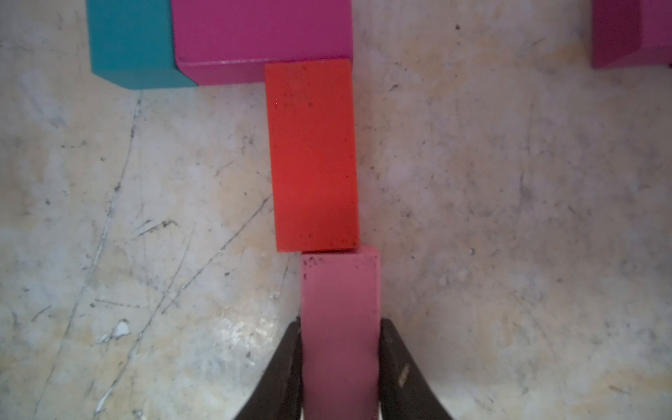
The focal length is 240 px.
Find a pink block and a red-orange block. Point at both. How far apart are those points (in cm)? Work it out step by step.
Pink block: at (232, 37), depth ≈ 7.9 cm
Red-orange block: at (309, 88), depth ≈ 8.0 cm
Difference in the image plane ≈ 3.0 cm
Depth difference = 8.0 - 7.9 = 0.1 cm
Straight-line distance = √(difference in the image plane² + depth difference²) = √(3.0² + 0.1²) = 3.0 cm
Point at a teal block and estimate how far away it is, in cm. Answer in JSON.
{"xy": [129, 25], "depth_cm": 7.9}
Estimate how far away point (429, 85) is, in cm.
9.3
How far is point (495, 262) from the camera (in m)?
0.097
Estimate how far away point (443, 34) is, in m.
0.092
